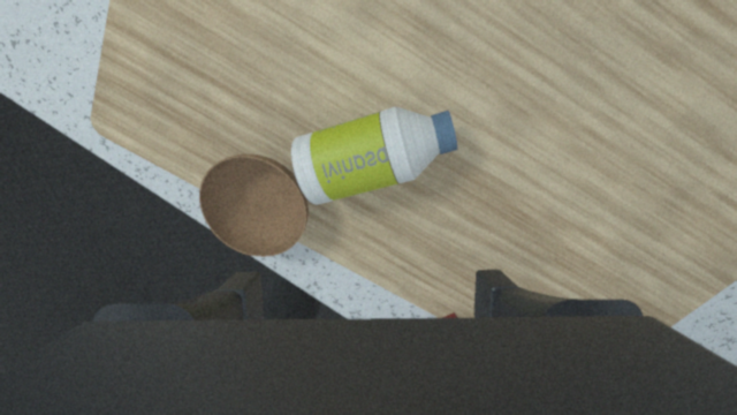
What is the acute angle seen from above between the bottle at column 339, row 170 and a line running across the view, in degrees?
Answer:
18 degrees
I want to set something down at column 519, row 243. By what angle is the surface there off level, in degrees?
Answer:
0 degrees
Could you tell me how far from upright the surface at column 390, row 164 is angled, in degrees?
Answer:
79 degrees
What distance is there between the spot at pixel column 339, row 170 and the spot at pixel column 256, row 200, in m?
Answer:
0.118 m
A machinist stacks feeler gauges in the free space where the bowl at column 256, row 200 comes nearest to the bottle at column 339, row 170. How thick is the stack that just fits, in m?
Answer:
0.011 m
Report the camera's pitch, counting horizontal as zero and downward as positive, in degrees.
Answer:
65 degrees
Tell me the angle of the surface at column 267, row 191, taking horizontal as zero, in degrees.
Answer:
0 degrees
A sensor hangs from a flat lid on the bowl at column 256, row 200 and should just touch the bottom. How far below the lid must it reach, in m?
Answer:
0.033 m
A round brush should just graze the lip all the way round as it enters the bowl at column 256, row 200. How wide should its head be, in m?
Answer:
0.092 m
